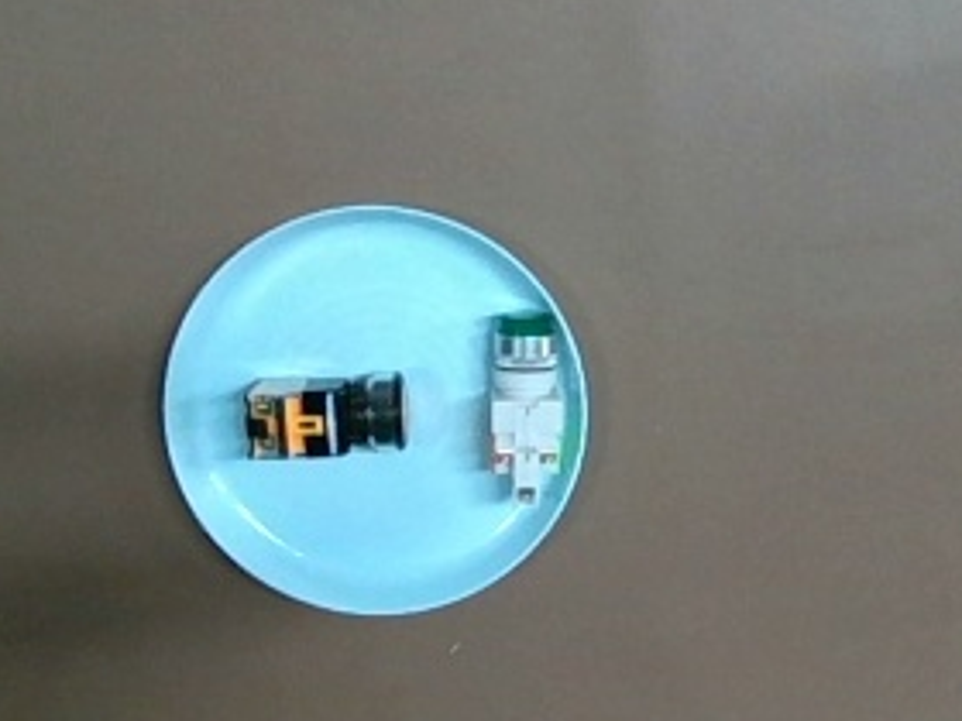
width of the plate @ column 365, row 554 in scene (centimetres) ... 19
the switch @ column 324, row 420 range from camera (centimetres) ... 57
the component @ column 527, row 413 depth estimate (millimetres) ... 569
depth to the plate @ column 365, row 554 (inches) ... 24
